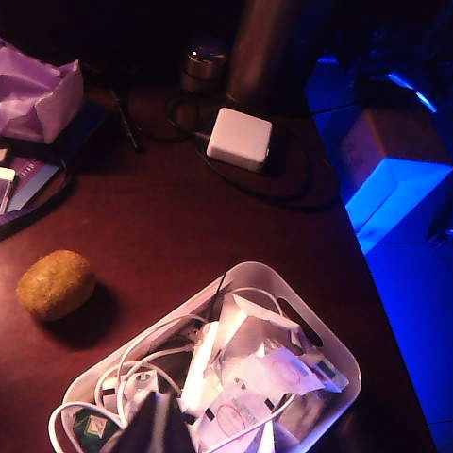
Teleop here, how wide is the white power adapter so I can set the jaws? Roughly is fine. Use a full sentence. The white power adapter is roughly 0.08 meters across.
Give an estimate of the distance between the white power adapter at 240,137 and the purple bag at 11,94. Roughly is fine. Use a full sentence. The real-world distance between the white power adapter at 240,137 and the purple bag at 11,94 is approximately 0.28 meters.
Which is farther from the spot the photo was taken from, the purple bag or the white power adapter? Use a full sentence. For the purple bag versus the white power adapter, the deeper object is the white power adapter.
